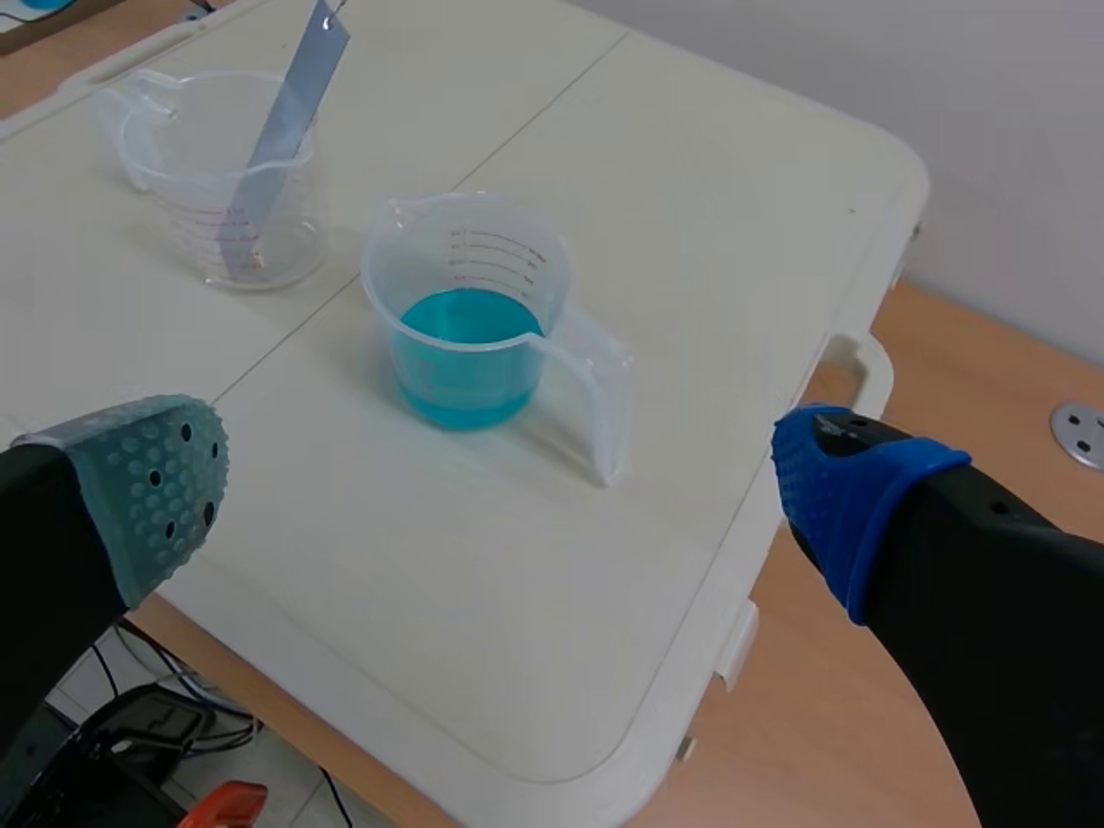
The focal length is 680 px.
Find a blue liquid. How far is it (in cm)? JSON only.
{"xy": [457, 388], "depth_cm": 31.3}
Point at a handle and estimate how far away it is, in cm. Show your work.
Location: (856, 352)
Endpoints: (841, 333), (884, 404)
Size in pixels = √((884 - 841)² + (404 - 333)²) = 83 px
Real size ≈ 5.0 cm
Depth = focal length × real size / size in pixels = 680 × 5.0 / 83 = 41.0 cm
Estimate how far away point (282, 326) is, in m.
0.374
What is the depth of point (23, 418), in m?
0.330
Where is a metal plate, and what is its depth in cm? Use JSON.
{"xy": [1075, 423], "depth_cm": 70.0}
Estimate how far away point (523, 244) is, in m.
0.333
